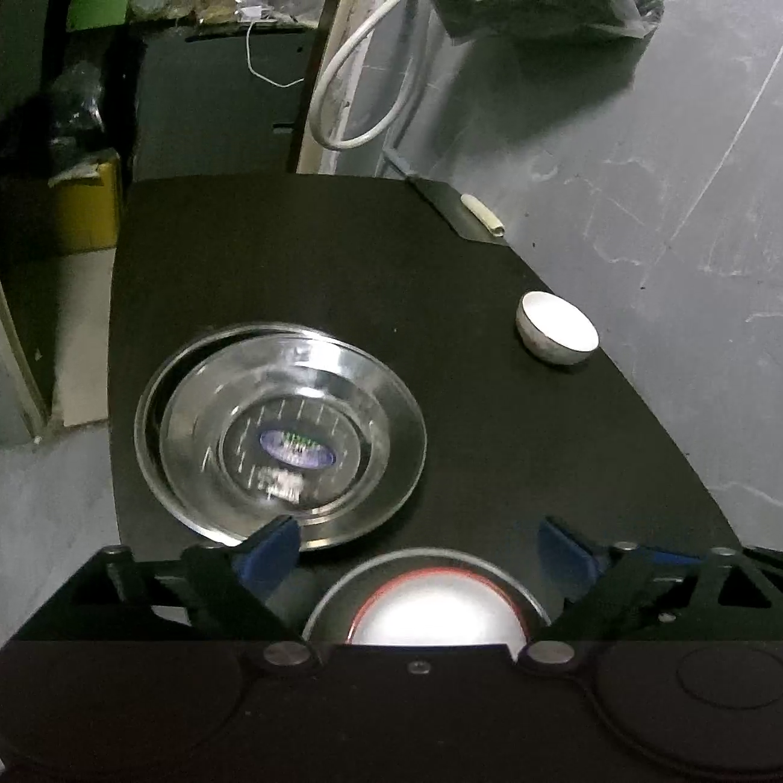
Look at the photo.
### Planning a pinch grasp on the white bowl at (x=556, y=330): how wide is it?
8.4 centimetres.

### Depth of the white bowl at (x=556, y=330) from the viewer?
42.4 centimetres.

